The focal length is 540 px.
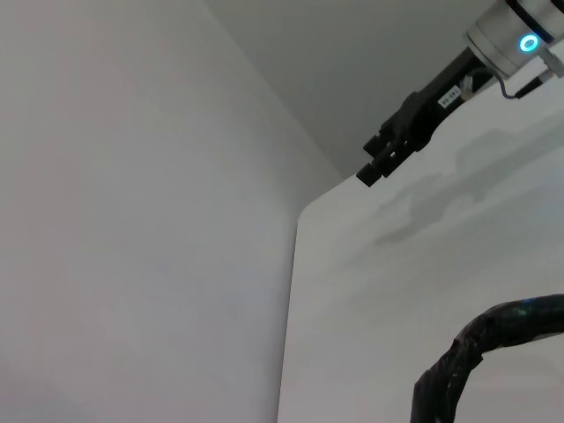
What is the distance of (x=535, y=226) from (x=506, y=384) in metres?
0.143

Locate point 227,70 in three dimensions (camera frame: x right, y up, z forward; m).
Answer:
(-0.074, 0.221, 0.830)

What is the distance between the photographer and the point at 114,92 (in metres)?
0.568

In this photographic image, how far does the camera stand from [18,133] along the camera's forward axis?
0.432 meters

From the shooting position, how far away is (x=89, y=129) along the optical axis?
51.0cm

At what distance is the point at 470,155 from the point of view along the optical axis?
0.581 m

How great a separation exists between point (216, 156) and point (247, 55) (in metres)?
0.281

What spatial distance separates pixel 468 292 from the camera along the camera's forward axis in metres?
0.456

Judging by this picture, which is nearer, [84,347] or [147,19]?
[84,347]

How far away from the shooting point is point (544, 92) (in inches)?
22.08

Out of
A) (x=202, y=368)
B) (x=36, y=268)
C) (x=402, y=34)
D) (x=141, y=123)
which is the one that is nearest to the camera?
(x=36, y=268)

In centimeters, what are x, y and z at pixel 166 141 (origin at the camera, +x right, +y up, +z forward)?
(-12.5, 8.2, 61.1)

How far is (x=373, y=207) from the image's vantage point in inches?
25.86

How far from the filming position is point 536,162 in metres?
0.500

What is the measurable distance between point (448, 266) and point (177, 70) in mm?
425

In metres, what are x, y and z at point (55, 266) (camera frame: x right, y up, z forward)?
(-0.166, -0.040, 0.407)

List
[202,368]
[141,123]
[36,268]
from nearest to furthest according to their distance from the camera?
1. [36,268]
2. [202,368]
3. [141,123]

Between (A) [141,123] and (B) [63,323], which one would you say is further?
(A) [141,123]

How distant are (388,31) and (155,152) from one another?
454 millimetres

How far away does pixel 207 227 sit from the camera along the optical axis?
60.6 centimetres

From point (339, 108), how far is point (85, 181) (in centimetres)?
56.5

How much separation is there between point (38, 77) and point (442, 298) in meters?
0.407

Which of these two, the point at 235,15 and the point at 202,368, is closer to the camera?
the point at 202,368
